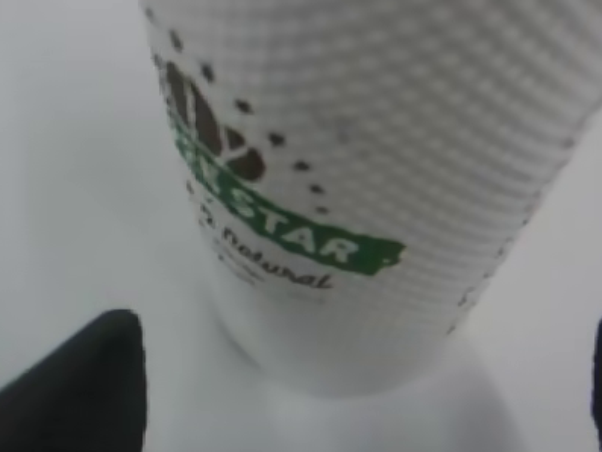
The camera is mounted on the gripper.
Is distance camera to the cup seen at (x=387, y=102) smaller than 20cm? yes
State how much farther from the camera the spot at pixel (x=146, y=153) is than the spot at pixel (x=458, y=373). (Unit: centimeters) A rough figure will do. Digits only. 3
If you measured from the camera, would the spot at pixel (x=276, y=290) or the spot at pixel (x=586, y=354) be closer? spot at pixel (x=276, y=290)
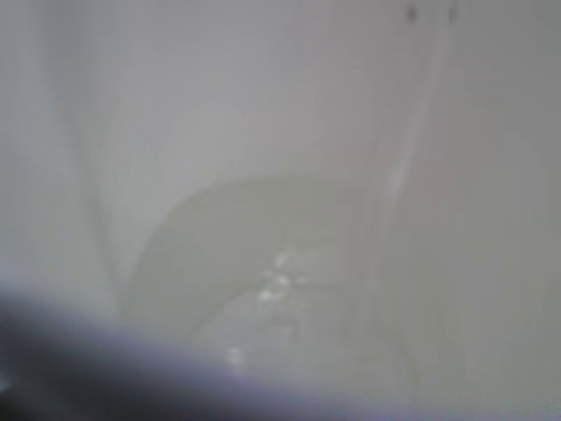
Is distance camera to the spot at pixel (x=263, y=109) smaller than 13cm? no
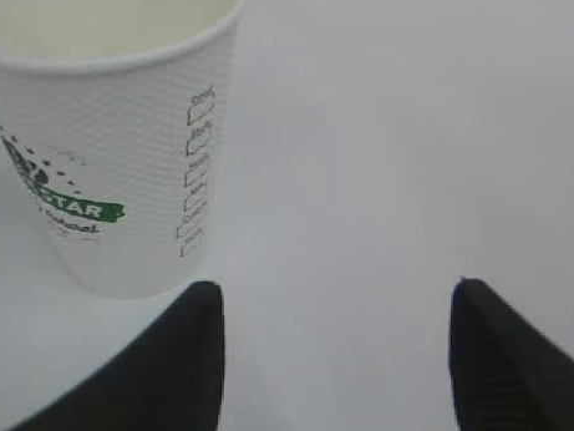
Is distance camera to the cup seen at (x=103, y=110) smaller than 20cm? yes
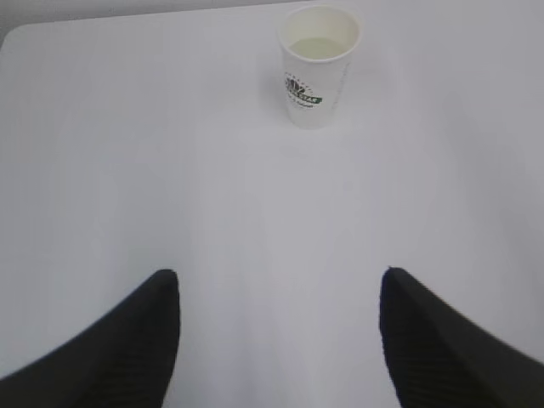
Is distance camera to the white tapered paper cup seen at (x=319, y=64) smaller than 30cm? no
